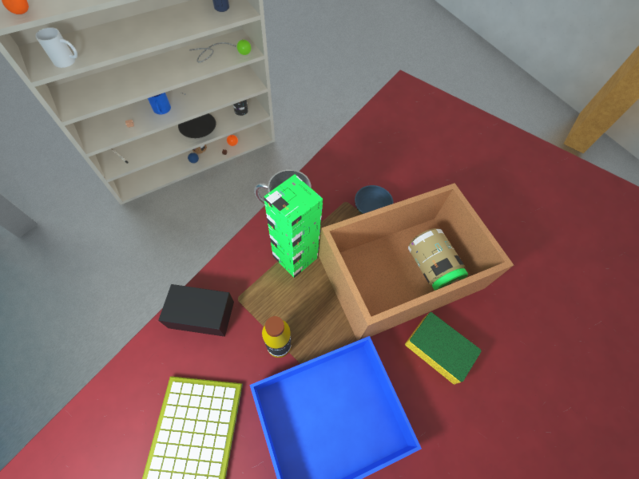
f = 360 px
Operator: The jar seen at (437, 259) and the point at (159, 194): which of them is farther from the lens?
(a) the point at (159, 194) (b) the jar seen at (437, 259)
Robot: (a) the point at (159, 194)
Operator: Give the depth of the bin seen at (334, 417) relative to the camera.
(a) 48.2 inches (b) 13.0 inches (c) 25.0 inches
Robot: (c) 25.0 inches
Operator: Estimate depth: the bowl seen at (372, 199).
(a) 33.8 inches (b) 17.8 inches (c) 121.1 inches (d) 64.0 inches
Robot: (a) 33.8 inches
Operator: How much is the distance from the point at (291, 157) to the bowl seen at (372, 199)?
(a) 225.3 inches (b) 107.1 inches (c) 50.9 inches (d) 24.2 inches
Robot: (c) 50.9 inches
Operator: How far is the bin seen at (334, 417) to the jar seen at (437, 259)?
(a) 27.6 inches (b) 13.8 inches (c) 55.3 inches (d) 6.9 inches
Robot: (b) 13.8 inches
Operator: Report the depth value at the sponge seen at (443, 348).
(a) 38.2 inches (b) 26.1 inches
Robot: (b) 26.1 inches
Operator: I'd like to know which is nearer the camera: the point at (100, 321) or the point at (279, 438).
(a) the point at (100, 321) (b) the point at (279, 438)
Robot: (b) the point at (279, 438)
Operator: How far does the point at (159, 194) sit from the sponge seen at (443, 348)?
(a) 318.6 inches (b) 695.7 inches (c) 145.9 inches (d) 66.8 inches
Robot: (d) 66.8 inches
